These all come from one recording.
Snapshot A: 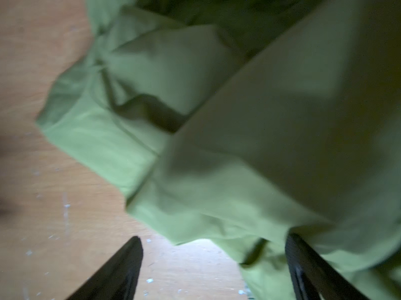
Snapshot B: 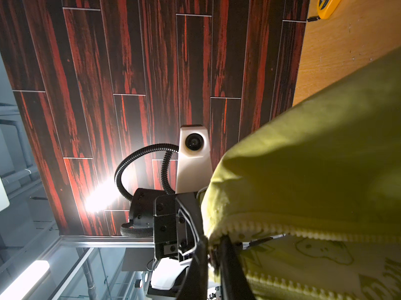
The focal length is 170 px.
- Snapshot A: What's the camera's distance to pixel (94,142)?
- 5.3 inches
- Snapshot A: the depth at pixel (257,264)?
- 5.5 inches
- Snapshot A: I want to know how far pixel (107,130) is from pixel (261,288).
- 6.8 inches
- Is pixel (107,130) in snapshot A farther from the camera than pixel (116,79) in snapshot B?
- no
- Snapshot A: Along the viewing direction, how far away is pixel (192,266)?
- 8.2 inches
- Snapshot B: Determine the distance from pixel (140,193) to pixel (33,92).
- 25.0 inches
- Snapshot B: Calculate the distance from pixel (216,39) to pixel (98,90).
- 17.0 inches
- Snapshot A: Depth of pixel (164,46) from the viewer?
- 3.7 inches
